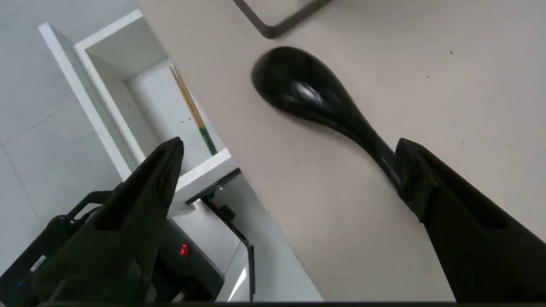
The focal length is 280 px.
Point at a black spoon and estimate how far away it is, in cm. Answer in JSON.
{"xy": [296, 83], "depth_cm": 14.7}
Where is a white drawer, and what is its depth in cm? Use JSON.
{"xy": [114, 65], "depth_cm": 55.2}
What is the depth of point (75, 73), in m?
0.44
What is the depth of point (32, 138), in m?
1.01
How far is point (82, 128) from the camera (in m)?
0.99
